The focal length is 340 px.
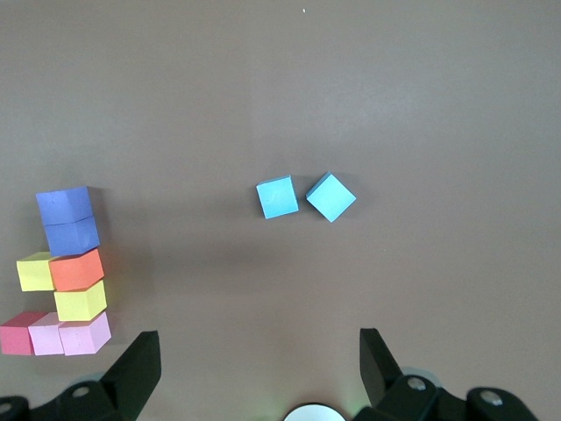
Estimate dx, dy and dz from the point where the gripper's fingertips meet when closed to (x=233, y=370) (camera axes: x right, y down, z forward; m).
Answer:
(-0.094, 0.279, 0.557)

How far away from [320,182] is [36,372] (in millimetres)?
757

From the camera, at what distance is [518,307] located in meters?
0.66

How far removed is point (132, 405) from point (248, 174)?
0.53 meters

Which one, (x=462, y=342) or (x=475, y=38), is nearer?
(x=475, y=38)

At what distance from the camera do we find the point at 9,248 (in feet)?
2.28

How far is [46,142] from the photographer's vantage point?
0.64 metres

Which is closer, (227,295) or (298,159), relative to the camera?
(298,159)

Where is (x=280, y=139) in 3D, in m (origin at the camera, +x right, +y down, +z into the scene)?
(-0.005, -0.132, 0.618)

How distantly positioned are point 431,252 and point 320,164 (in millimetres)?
271

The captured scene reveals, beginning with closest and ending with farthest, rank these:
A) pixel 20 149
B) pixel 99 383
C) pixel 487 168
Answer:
pixel 99 383 < pixel 487 168 < pixel 20 149

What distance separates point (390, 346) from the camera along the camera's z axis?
688 millimetres

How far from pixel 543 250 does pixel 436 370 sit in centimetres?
31.4

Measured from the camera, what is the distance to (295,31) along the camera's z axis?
0.58 m

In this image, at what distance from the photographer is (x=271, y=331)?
696 mm

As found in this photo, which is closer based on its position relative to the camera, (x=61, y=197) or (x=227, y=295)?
(x=61, y=197)

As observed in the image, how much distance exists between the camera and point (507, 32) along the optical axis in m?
0.56

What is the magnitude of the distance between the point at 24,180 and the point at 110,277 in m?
0.25

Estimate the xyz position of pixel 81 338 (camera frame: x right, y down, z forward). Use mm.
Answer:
(-389, 245, 651)

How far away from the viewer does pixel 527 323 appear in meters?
0.66

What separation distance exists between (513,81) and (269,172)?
44.9 cm

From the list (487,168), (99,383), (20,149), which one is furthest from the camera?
(20,149)

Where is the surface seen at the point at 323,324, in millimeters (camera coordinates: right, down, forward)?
(82, 227, 686)

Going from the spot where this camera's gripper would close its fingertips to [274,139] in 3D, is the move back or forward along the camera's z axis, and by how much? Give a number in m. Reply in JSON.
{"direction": "forward", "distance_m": 0.454}

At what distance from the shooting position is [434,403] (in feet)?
0.32

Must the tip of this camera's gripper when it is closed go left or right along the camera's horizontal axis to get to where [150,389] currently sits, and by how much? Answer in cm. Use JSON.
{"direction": "left", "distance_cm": 4.6}

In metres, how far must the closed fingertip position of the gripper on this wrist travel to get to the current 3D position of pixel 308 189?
0.48
